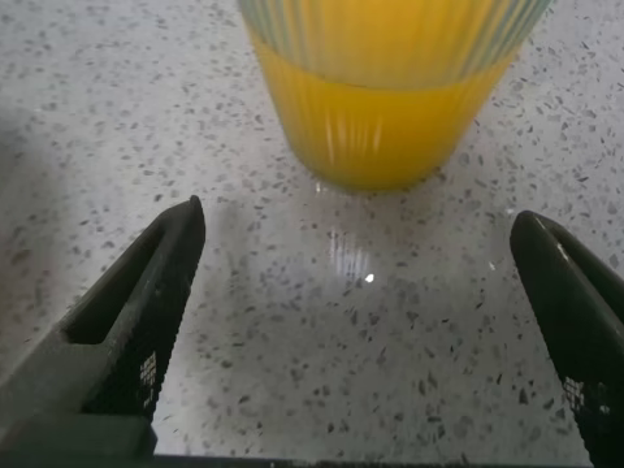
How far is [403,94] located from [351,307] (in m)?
0.074

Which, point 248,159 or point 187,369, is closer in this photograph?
point 187,369

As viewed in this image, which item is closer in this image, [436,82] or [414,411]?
[436,82]

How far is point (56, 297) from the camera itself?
150 mm

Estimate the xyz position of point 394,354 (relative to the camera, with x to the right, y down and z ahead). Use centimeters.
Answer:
(2.7, 3.9, 13.7)

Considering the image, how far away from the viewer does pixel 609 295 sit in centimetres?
8.8

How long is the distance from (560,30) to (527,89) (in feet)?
0.117

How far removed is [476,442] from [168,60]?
187 mm

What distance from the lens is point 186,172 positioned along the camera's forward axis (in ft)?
0.538

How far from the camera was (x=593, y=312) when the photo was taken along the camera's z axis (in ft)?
0.276

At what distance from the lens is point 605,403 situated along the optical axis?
0.080m

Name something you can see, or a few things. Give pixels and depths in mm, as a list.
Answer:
- cup (393, 38): 79 mm

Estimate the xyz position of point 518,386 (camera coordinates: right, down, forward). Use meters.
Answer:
(0.066, 0.049, 0.131)

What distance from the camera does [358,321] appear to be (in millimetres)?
141

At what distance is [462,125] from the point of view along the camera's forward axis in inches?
4.86

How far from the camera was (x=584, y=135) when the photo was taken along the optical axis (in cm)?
15.9

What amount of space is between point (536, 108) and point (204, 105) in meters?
0.133

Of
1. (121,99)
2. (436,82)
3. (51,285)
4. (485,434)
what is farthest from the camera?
(121,99)
